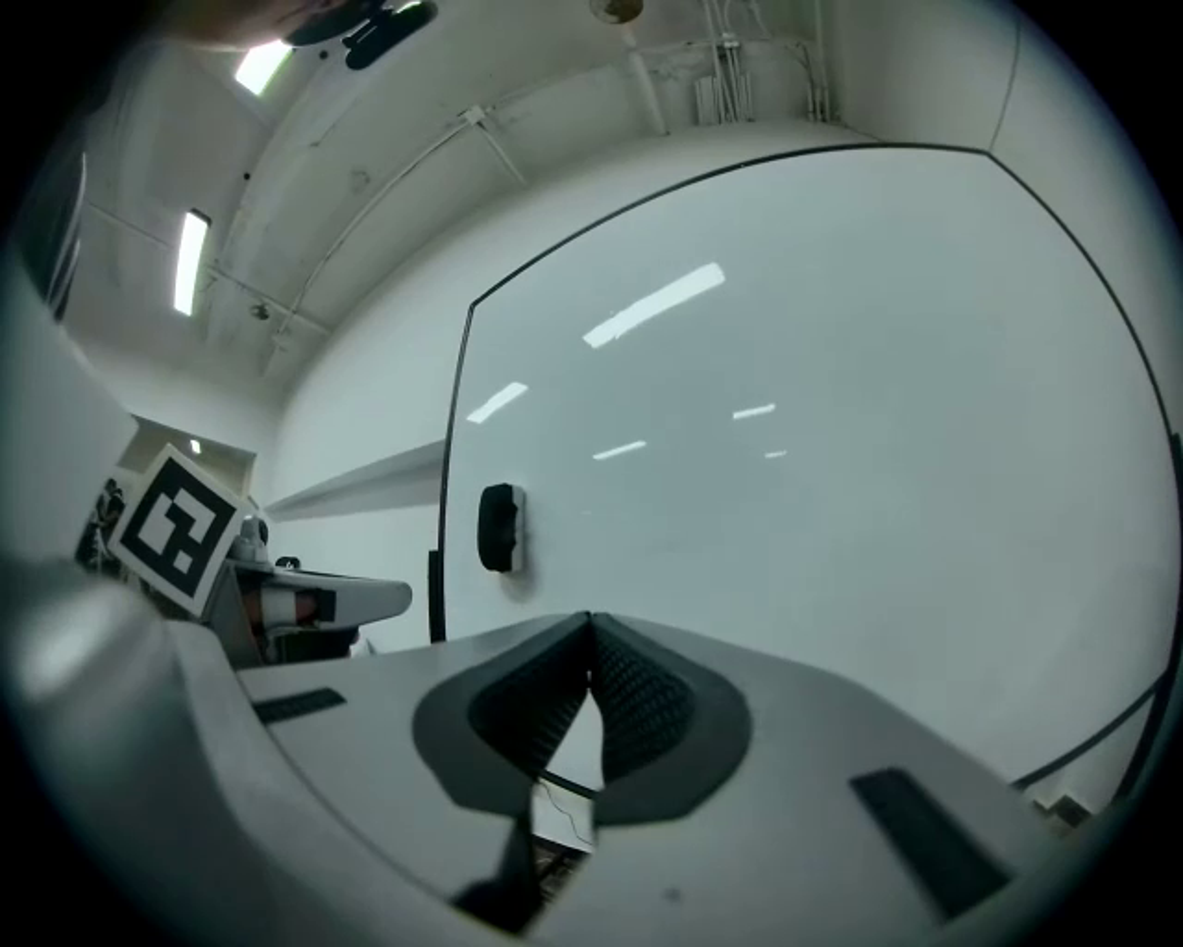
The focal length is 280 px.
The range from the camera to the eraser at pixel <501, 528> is 13.0 in.
